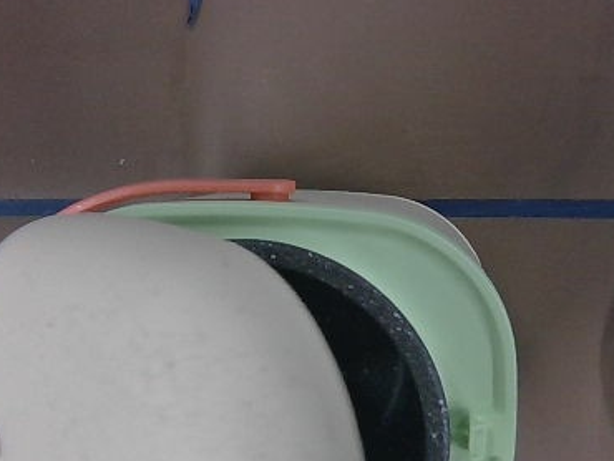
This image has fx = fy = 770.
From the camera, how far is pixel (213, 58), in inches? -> Depth: 17.1 in.
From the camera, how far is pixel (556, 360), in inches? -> Depth: 16.5 in.
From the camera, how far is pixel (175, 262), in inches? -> Depth: 8.3 in.
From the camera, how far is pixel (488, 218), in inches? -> Depth: 16.4 in.
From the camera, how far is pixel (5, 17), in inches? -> Depth: 17.8 in.
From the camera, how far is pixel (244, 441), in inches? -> Depth: 7.3 in.
